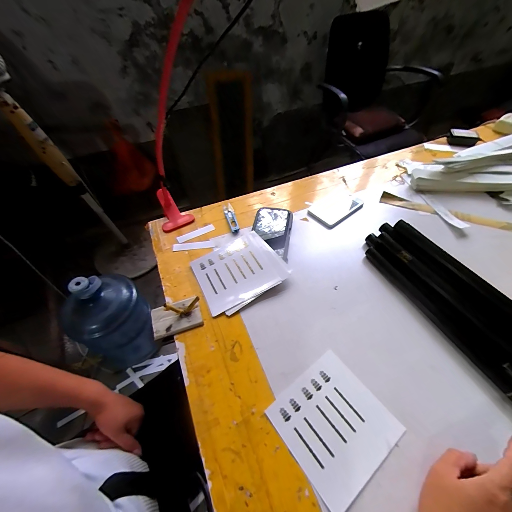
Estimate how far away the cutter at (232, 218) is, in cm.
57.4
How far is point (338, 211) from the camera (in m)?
0.586
